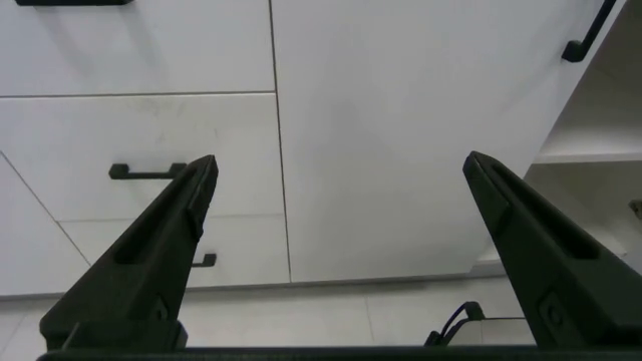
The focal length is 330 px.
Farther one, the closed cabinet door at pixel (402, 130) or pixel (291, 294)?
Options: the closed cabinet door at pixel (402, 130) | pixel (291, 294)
pixel (291, 294)
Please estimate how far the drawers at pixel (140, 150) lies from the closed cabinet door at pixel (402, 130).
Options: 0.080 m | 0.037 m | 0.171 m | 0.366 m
0.366 m
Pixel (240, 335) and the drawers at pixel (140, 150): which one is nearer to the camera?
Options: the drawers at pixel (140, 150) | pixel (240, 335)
the drawers at pixel (140, 150)
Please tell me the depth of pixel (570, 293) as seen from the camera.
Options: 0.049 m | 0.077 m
0.077 m
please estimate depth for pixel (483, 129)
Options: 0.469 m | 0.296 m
0.469 m
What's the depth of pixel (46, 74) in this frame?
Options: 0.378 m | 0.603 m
0.378 m
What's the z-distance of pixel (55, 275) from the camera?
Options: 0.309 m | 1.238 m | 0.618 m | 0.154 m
0.618 m
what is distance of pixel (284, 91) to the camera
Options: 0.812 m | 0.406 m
0.406 m
